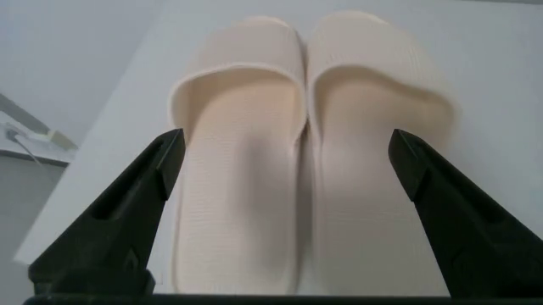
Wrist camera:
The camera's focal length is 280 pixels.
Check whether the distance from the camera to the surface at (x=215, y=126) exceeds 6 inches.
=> Yes.
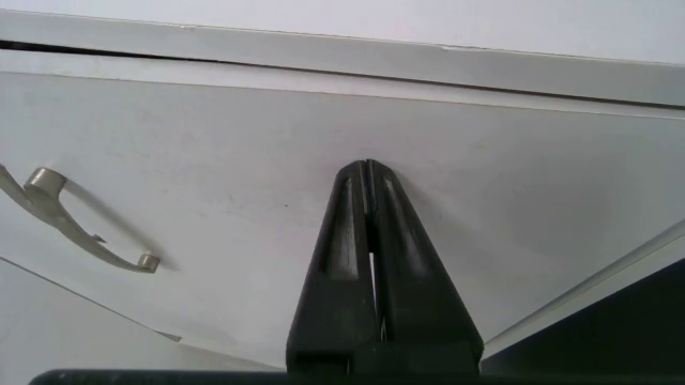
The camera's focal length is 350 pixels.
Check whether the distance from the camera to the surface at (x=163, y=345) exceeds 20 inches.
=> Yes.
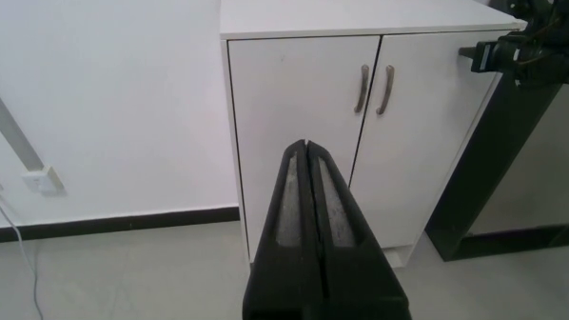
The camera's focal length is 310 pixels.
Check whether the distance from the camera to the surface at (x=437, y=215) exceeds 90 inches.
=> No.
